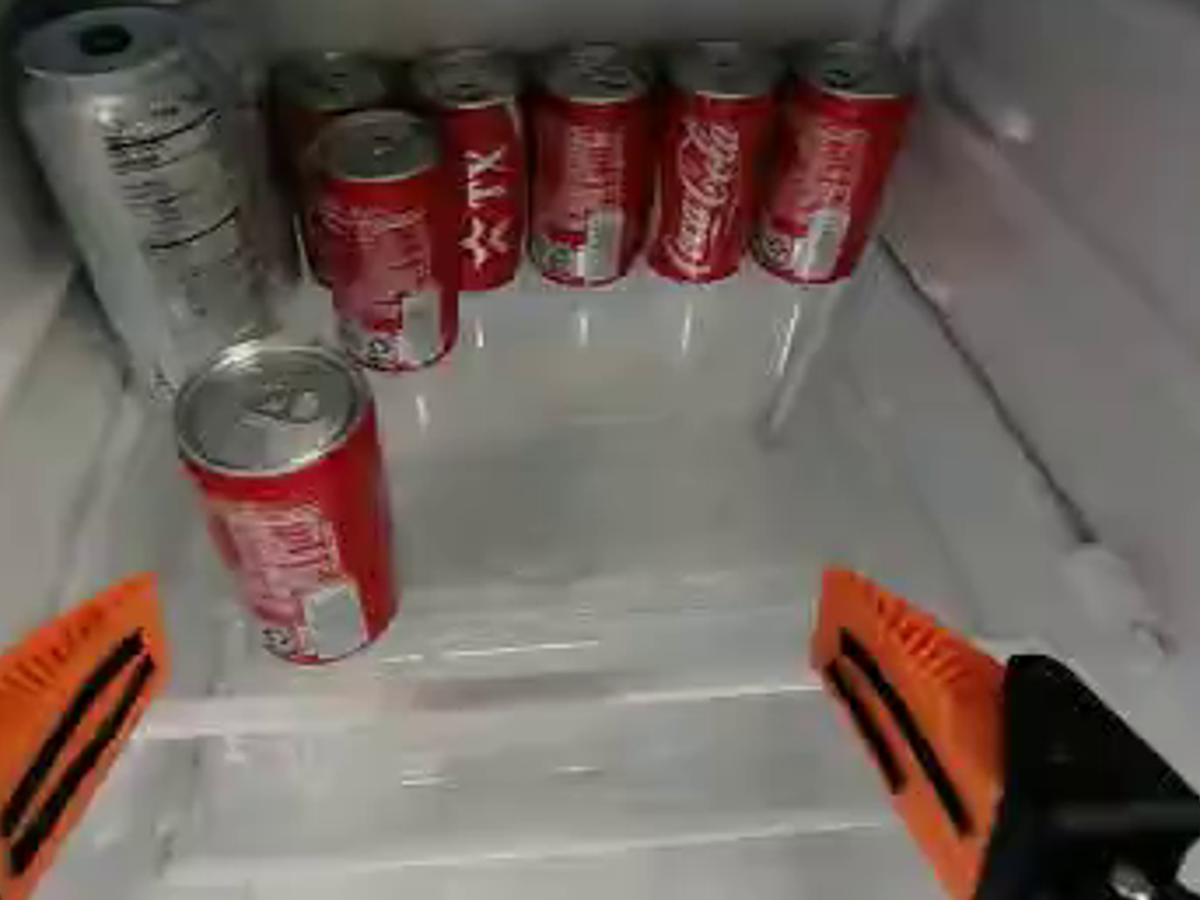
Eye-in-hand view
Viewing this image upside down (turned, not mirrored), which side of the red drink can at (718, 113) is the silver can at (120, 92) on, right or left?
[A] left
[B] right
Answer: B
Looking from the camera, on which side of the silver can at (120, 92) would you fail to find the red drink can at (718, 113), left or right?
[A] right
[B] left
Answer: B
